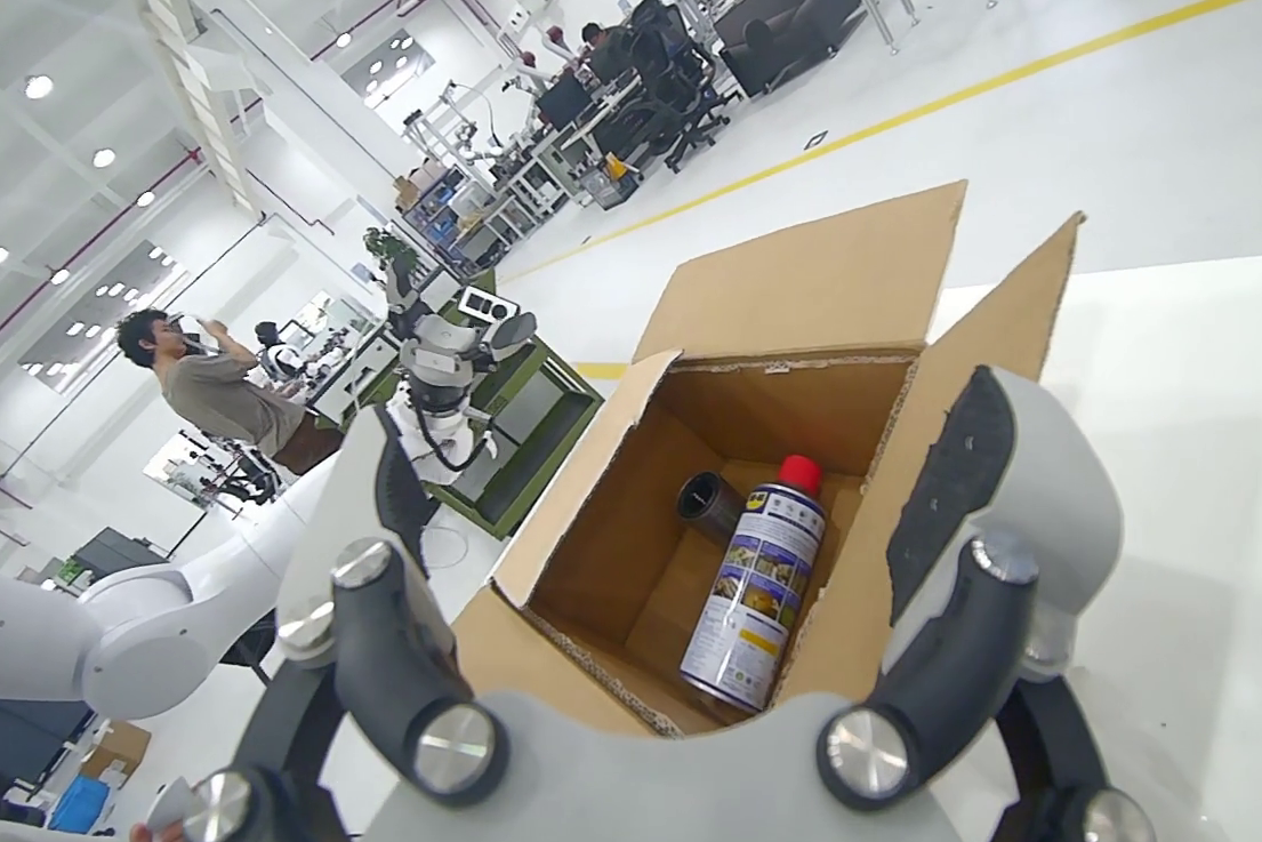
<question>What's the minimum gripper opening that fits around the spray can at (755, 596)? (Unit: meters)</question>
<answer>around 0.065 m</answer>
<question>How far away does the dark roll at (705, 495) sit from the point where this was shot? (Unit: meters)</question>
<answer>around 0.490 m</answer>
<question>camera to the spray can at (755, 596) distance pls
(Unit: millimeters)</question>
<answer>around 391 mm</answer>
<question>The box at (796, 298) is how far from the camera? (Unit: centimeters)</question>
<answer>around 39.2 cm</answer>
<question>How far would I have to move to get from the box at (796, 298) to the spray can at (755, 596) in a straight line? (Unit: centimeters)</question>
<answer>around 21.6 cm</answer>
